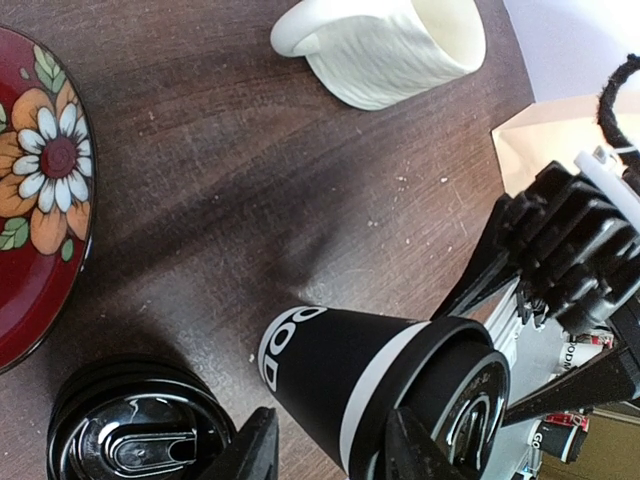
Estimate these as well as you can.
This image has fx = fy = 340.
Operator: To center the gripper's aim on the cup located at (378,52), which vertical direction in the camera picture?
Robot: up
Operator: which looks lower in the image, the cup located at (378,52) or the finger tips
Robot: The finger tips.
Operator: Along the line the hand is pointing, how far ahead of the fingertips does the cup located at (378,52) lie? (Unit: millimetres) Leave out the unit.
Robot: 129
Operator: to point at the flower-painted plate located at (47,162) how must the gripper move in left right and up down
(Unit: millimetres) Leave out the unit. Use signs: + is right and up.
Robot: [-125, 77]
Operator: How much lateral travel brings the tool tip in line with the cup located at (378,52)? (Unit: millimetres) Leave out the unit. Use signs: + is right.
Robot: 25
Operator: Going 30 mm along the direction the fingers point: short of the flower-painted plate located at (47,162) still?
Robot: Yep.
